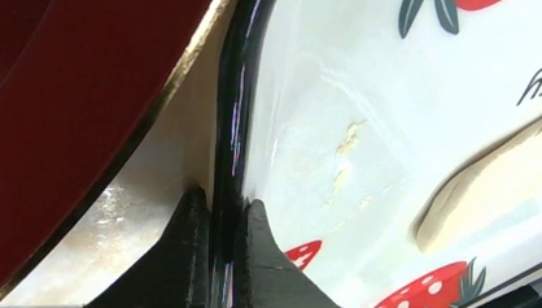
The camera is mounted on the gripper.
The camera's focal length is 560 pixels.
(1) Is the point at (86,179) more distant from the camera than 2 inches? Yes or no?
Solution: Yes
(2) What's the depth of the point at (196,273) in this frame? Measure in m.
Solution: About 0.094 metres from the camera.
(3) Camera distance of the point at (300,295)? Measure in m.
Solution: Roughly 0.086 metres.
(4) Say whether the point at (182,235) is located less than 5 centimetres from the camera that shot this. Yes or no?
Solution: No
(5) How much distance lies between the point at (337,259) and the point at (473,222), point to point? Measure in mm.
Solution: Roughly 81 millimetres in a straight line.
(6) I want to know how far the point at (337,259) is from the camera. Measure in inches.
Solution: Depth: 8.6 inches.
